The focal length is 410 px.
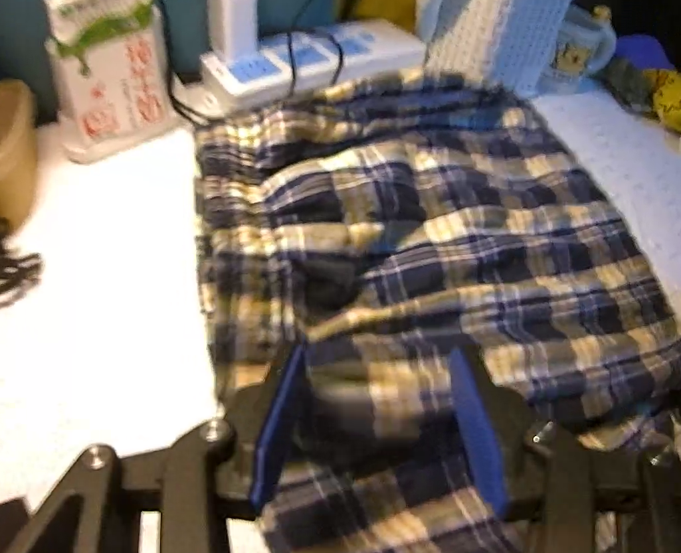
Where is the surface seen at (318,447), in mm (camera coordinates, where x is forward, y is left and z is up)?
(150, 9, -67)

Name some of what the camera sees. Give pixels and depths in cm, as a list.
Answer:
- charger (233,23): 25.0 cm
- white perforated basket (503,24): 24.8 cm

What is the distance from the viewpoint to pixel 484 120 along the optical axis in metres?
0.240

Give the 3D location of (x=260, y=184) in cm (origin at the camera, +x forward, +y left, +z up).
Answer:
(20.1, 4.1, 4.6)

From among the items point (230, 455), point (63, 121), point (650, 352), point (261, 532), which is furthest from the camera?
point (63, 121)

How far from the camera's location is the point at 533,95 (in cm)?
33.0

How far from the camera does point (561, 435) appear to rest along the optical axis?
0.073m

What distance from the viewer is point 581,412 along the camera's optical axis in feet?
0.510

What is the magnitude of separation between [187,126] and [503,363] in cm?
24.9

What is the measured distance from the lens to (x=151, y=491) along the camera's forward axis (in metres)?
0.071

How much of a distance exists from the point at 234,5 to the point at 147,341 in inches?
9.10

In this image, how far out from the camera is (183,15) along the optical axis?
0.252m

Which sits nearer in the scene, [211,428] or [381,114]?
[211,428]

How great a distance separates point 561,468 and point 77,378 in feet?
0.629

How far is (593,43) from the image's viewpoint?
292 mm

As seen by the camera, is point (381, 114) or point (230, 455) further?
point (381, 114)

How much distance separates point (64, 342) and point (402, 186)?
191 millimetres

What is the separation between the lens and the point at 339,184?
19.9 centimetres
